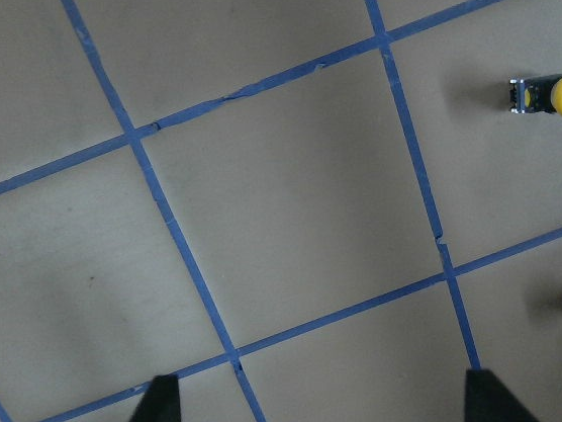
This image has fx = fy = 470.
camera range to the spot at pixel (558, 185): 18.1 inches.
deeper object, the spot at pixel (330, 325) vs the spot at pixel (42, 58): The spot at pixel (330, 325).
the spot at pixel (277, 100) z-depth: 16.5 inches.
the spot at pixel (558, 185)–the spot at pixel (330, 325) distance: 10.5 inches.
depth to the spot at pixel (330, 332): 19.1 inches.
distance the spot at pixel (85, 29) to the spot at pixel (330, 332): 14.3 inches.
